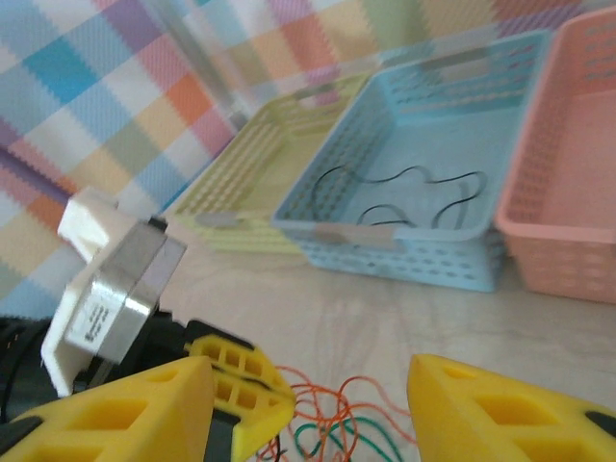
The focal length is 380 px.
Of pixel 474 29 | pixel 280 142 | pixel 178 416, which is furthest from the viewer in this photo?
pixel 280 142

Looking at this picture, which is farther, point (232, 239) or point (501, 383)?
point (232, 239)

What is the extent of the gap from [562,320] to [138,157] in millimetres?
770

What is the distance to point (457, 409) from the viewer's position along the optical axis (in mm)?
65

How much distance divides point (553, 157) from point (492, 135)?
3.77 inches

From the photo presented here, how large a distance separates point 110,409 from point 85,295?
69 millimetres

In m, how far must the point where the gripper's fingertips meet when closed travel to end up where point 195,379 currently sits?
0.027

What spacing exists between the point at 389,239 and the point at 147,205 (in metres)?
0.660

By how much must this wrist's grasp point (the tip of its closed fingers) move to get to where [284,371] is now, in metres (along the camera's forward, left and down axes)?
(0.258, 0.019, 0.094)

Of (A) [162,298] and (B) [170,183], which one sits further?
(B) [170,183]

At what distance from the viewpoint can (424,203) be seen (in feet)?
1.348

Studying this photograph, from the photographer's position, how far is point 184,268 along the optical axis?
57.2 centimetres

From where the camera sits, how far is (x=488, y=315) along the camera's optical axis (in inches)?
11.53

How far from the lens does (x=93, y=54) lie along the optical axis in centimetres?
70.2

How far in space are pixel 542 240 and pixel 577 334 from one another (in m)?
0.083

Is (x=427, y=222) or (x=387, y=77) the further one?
(x=387, y=77)

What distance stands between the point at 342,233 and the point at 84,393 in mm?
255

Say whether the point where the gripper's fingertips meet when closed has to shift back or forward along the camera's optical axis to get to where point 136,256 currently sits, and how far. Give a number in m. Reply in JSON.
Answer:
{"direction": "forward", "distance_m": 0.048}

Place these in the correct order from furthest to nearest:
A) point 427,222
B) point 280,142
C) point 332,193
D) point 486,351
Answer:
point 280,142
point 332,193
point 427,222
point 486,351

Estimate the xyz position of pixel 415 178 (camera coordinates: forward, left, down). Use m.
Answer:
(0.448, -0.133, -0.064)

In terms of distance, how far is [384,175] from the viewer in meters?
0.481

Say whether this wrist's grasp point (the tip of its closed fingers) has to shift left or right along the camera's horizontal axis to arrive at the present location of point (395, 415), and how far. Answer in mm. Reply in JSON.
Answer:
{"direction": "right", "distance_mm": 66}

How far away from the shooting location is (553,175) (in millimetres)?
347

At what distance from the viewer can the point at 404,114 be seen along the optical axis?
1.748 feet

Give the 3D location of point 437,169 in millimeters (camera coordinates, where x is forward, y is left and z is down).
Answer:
(440, -156, -73)

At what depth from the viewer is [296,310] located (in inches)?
15.62

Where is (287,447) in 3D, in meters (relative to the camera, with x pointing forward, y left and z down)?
(0.297, 0.013, 0.170)
